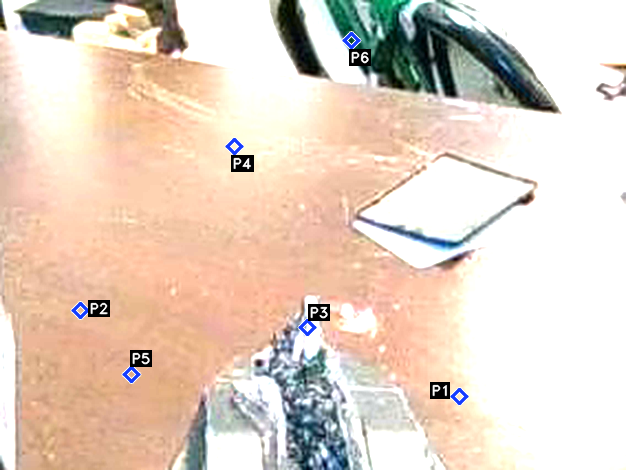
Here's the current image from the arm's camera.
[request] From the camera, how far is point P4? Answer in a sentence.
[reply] The camera is separated from point P4 by 21.3 in.
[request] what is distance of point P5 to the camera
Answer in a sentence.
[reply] The camera sees point P5 at a depth of 13.3 in.
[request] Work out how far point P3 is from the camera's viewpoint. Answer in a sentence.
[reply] Point P3 sits 4.3 in from the camera.
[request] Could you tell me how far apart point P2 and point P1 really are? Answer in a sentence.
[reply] Between point P2 and point P1, the distance is 6.4 in.
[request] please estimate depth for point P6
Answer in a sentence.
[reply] The depth of point P6 is 29.7 in.
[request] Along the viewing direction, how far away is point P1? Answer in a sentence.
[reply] The camera is separated from point P1 by 13.1 in.
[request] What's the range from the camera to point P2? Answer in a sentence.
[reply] The distance between the camera and point P2 comes out to 14.8 in.
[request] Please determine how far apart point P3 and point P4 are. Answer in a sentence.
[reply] The direct distance between point P3 and point P4 works out to 17.3 in.
